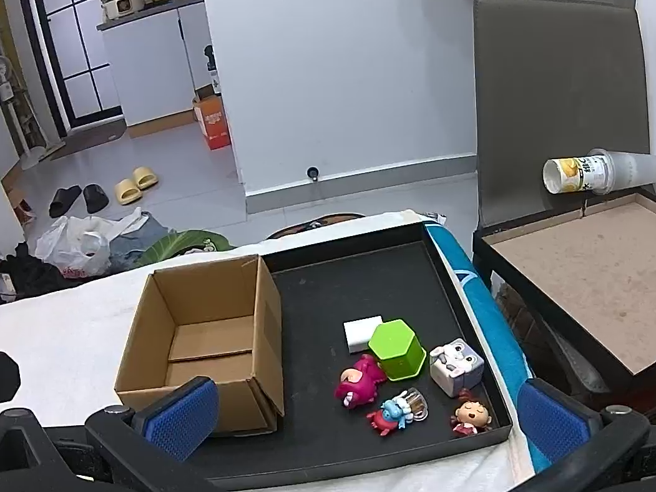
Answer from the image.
Turning the camera which way, right or left, would succeed in moving the red doll toward the centre of the frame?
Answer: Right
Suppose the red doll and the white charger switched positions. On which side of the red doll would the white charger then be, right or left?
Answer: Right
If rows were numbered upward starting from the bottom edge, which of the red doll or the white charger would be in a higher-numbered row?
Answer: The white charger
In a top-bottom mirrored copy of this photo, which side shows the grey-white cube toy, right or left?
Answer: Right
